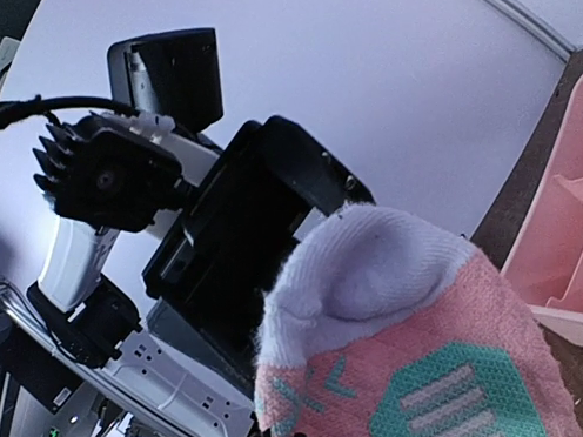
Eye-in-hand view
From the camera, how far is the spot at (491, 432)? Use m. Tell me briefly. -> The spot at (491, 432) sits 0.084 meters from the camera.
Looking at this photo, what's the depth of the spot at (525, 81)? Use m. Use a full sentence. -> The distance between the camera and the spot at (525, 81) comes out to 0.573 meters.
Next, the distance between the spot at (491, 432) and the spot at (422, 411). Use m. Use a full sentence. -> A string stretched from the spot at (491, 432) to the spot at (422, 411) would measure 0.020 meters.
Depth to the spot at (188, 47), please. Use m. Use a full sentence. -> From where the picture was taken, the spot at (188, 47) is about 0.208 meters away.
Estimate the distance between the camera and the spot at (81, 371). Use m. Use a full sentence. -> From the lens, the spot at (81, 371) is about 0.711 meters away.
